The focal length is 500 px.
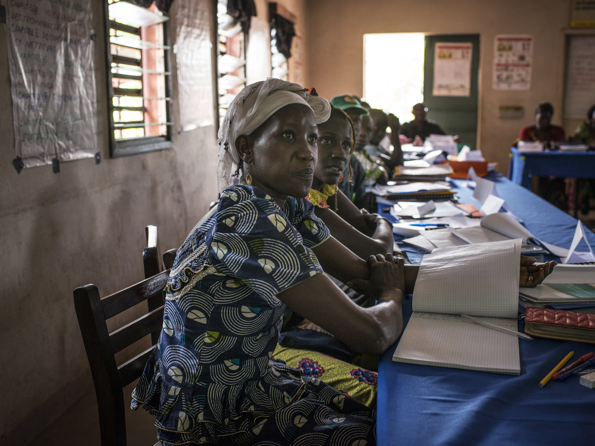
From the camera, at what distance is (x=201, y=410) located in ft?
3.08

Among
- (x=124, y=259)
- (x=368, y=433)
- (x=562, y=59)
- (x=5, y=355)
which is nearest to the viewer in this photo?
(x=368, y=433)

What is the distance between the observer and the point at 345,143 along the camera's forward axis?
192 centimetres

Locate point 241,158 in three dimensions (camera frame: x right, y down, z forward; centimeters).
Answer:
(-13, -15, 119)

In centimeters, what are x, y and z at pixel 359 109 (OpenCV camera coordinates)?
(30, -55, 243)

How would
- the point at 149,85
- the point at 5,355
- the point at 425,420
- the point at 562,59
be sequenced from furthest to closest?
1. the point at 562,59
2. the point at 149,85
3. the point at 5,355
4. the point at 425,420

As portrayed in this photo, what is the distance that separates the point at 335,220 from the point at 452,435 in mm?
1160

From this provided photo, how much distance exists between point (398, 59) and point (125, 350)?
7.18m

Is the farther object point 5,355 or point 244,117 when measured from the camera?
point 5,355

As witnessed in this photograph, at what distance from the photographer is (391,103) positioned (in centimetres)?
868

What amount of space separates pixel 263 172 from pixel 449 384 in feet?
1.97

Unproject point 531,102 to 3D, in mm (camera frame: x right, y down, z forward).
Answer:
(3487, -1790, 7464)

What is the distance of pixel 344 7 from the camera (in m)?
7.72

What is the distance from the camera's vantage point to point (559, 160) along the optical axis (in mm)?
4891

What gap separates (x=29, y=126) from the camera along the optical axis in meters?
1.92

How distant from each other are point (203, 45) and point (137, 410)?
278 cm

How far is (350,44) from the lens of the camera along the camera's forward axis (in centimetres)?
780

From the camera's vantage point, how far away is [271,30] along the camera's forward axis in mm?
5937

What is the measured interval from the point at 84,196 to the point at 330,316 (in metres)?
1.71

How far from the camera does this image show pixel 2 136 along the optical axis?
1.78m

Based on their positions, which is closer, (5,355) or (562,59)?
(5,355)

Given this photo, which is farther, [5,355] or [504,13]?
[504,13]

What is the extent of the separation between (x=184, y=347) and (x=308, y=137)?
1.80 feet
